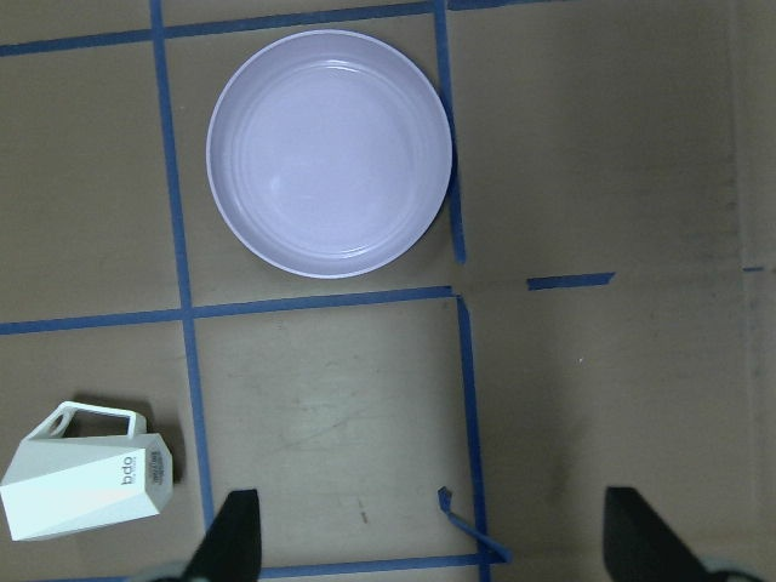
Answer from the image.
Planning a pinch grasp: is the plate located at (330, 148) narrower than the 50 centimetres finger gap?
Yes
